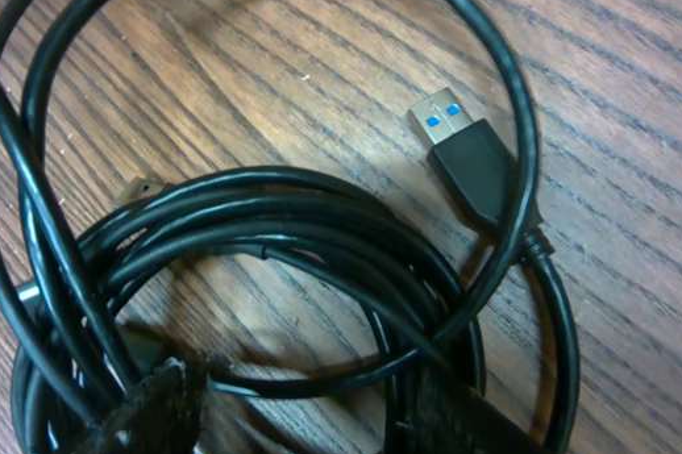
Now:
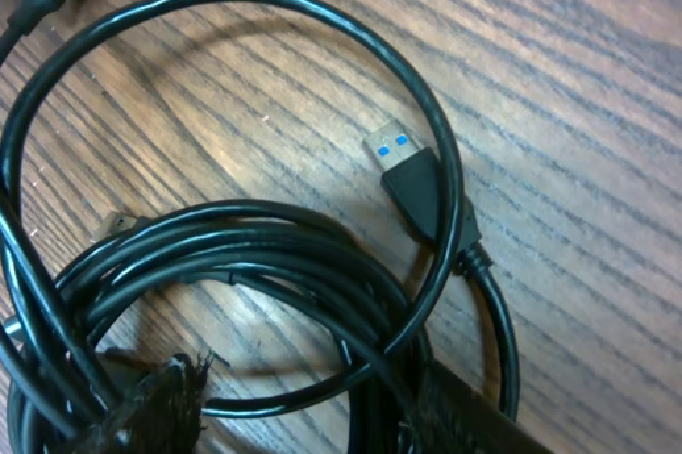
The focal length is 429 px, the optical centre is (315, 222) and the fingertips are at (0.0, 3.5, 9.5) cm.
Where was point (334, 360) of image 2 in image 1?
[379, 342]
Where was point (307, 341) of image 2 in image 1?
[349, 321]
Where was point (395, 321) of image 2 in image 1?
[445, 308]
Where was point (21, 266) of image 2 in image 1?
[41, 218]
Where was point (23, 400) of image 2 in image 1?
[30, 369]
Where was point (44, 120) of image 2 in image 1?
[71, 84]
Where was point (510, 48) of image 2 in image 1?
out of view
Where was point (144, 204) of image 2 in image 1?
[174, 171]
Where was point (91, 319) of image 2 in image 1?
[113, 282]
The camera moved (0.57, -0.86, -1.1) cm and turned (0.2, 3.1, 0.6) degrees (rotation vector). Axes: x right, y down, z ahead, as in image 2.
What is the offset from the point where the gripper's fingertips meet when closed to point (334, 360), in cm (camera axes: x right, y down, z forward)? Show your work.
In image 1: (379, 342)
Lens distortion: small
Corrected for the turn = (379, 342) rotated by (-0.2, -3.1, -0.6) degrees = (357, 342)
Parallax in x = 357 - 334 = 23 px
Pixels from centre = 357 - 315 = 42 px
Depth = (focal length × move right - pixels from centre × move ahead) / parallax = (429 × 0.57 - 42 × (-1.1)) / 23 = (244.53 - (-46.2)) / 23 = 290.73 / 23 = 12.6 cm
Right of the camera = (x - centre x) × depth / focal length = (334 - 315) × 12.6 / 429 = 0.6 cm
Down from the camera = (y - centre y) × depth / focal length = (360 - 222) × 12.6 / 429 = 4.1 cm
From the fingertips = (right, down, depth) - fingertips = (0.6, 4.1, 12.6) - (0.0, 3.5, 9.5) = (0.6, 0.6, 3.1) cm
Would the fingertips close on that exact spot? no
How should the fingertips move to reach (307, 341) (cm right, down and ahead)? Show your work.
In image 1: (349, 321)
Lens distortion: small
Corrected for the turn = (349, 321) rotated by (-0.2, -3.1, -0.6) degrees = (327, 322)
Parallax in x = 327 - 307 = 20 px
Pixels from centre = 327 - 315 = 12 px
Depth = (focal length × move right - pixels from centre × move ahead) / parallax = (429 × 0.57 - 12 × (-1.1)) / 20 = (244.53 - (-13.2)) / 20 = 257.73 / 20 = 12.9 cm
Right of the camera = (x - centre x) × depth / focal length = (307 - 315) × 12.9 / 429 = -0.2 cm
Down from the camera = (y - centre y) × depth / focal length = (341 - 222) × 12.9 / 429 = 3.6 cm
From the fingertips = (right, down, depth) - fingertips = (-0.2, 3.6, 12.9) - (0.0, 3.5, 9.5) = (-0.2, 0.1, 3.4) cm
Would the fingertips close on that exact spot? no
